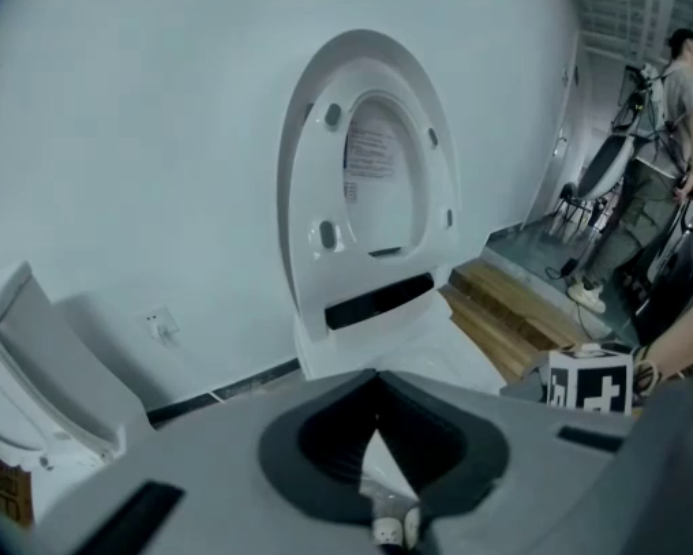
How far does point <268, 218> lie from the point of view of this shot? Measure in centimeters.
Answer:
42.3
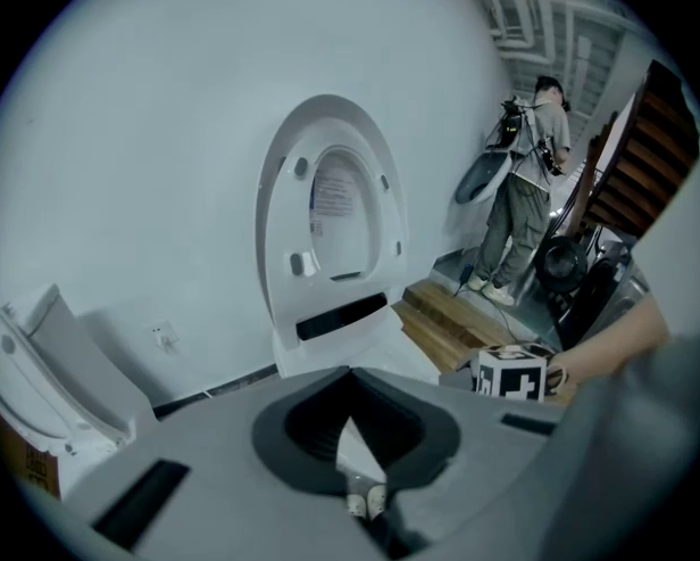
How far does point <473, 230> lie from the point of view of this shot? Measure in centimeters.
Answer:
178.9
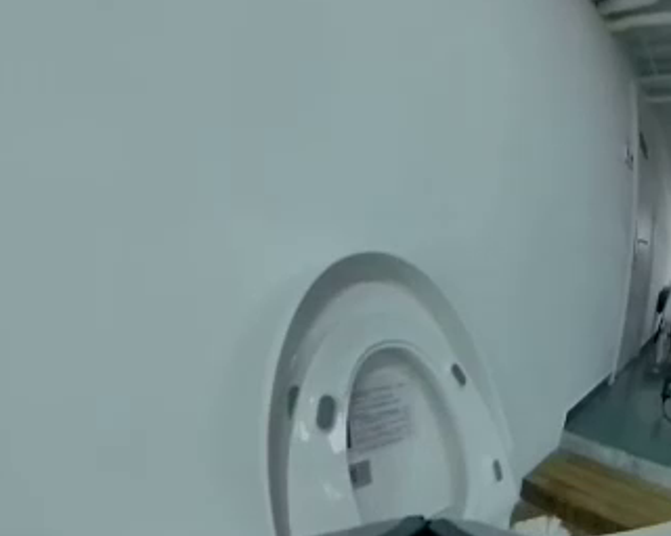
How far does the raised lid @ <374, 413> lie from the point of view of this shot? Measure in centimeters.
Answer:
42.0
